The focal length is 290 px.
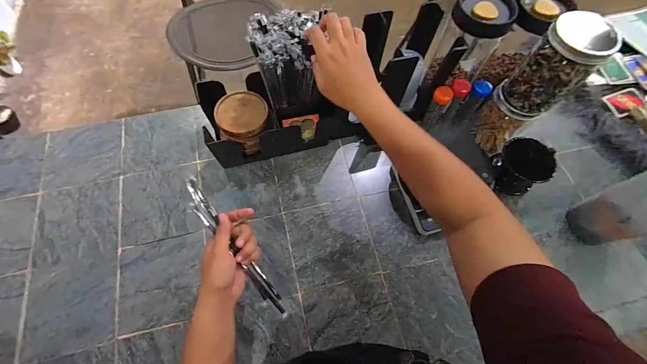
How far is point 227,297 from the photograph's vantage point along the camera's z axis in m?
0.361

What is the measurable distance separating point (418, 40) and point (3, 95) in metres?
2.639

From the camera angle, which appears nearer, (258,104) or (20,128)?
(258,104)

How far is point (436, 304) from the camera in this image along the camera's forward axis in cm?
50.8

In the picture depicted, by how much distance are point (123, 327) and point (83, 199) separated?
264 mm

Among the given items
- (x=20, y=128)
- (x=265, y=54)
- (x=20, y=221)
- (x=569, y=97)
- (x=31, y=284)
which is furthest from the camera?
(x=20, y=128)

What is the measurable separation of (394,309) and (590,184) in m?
0.509

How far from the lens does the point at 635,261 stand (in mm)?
560

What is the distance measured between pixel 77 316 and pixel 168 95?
1.856m

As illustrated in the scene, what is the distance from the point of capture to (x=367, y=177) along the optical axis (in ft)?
1.990

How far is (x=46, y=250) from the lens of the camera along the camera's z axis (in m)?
0.523

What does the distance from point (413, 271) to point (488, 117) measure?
1.163 feet

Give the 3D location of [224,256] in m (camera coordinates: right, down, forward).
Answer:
(-0.124, 0.094, 0.366)

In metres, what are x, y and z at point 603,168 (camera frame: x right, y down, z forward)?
(0.607, -0.029, 0.644)

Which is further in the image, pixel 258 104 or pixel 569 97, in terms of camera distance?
pixel 569 97

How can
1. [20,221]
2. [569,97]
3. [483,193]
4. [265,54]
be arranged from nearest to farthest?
[483,193], [265,54], [20,221], [569,97]

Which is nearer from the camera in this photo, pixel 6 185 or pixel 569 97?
pixel 6 185

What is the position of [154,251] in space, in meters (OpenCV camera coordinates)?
(-0.307, 0.126, 0.527)

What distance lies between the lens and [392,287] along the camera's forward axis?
513 millimetres

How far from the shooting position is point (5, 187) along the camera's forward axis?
0.579 m

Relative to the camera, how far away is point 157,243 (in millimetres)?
536

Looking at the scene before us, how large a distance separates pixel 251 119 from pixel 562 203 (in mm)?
642

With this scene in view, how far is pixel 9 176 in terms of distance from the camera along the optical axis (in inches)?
22.98
